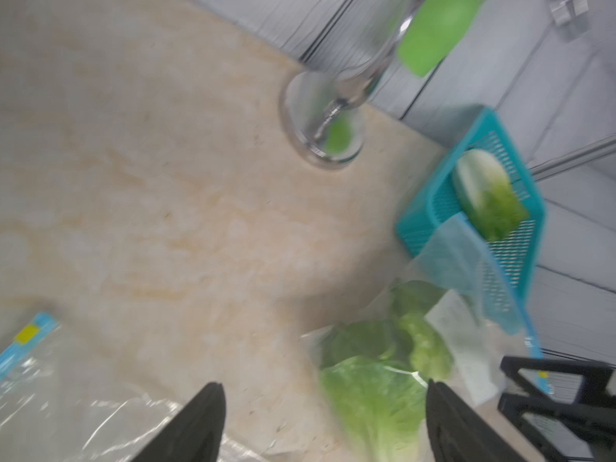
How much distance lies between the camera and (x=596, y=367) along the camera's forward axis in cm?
19.5

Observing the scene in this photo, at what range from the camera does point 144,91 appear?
299 mm

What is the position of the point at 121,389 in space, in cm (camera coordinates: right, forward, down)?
(-16.6, 23.1, 13.2)

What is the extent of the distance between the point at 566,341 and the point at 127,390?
820mm

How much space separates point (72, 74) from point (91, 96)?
2.4cm

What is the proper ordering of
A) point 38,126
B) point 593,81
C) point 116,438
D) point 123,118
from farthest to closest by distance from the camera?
point 593,81
point 123,118
point 38,126
point 116,438

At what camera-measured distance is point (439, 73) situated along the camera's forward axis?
46.1 cm

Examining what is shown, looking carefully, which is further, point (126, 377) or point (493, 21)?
point (493, 21)

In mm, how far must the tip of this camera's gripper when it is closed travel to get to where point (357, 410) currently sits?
201

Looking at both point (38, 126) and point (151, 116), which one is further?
point (151, 116)

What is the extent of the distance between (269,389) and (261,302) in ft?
0.299

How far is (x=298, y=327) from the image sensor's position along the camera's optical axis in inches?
12.71

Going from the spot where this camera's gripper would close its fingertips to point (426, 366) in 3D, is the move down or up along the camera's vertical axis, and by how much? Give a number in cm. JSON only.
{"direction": "down", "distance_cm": 6.6}

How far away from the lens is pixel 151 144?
28.9 centimetres

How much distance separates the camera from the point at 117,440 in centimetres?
22.1

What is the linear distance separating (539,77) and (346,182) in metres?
0.387

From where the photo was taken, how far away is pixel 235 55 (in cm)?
37.0

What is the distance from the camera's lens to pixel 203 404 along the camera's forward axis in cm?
7.8

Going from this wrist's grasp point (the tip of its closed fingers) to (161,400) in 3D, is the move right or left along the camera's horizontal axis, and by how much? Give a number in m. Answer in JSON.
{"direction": "left", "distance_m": 0.141}

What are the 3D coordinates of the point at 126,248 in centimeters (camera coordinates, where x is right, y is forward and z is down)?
(-17.5, 25.7, 1.7)

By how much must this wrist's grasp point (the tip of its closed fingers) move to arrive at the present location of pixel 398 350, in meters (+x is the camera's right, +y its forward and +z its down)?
(0.085, 0.151, 0.055)

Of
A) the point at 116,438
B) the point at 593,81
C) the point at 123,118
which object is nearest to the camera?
the point at 116,438

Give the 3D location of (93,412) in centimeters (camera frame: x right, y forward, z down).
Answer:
(-18.1, 21.9, 14.4)

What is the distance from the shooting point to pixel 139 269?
10.15 inches

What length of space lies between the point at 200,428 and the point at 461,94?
0.604m

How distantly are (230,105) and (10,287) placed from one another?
273 mm

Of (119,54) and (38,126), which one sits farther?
(119,54)
